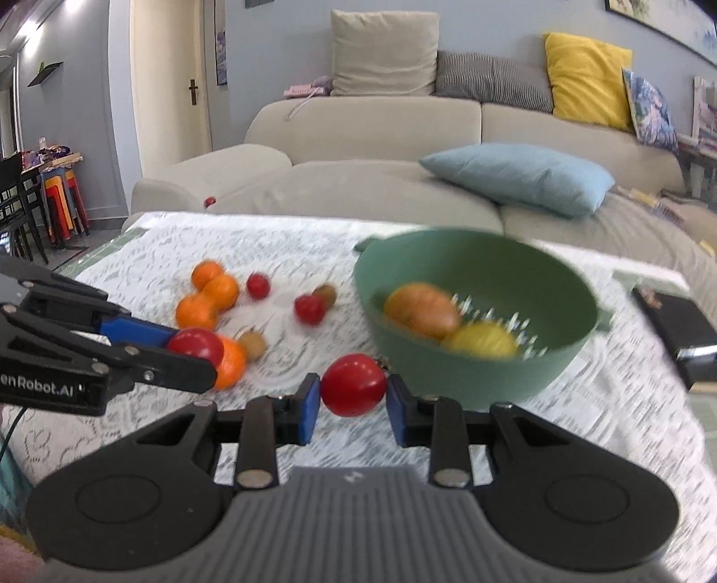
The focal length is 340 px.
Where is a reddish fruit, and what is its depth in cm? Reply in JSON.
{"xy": [309, 308], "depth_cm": 32.6}
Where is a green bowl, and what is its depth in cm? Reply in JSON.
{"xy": [506, 276], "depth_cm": 32.0}
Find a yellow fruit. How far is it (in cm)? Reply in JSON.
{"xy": [479, 339], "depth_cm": 21.3}
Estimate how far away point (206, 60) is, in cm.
223.4
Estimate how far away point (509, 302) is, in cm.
32.4
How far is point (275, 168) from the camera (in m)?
1.16
